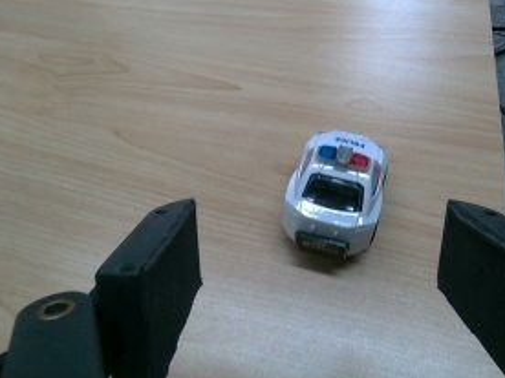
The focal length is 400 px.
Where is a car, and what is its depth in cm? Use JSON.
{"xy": [337, 192], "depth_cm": 16.1}
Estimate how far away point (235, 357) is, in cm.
15.3
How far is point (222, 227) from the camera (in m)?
0.18
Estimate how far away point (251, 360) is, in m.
0.15
